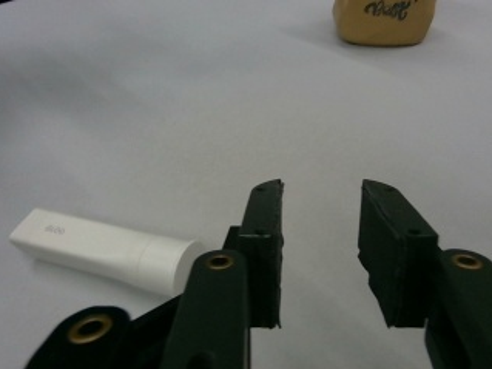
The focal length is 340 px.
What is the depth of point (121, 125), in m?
0.232
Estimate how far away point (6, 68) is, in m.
0.293
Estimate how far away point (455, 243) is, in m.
0.161
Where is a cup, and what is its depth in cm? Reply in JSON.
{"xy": [383, 19], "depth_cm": 25.7}
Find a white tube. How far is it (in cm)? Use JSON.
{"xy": [101, 247], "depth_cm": 14.3}
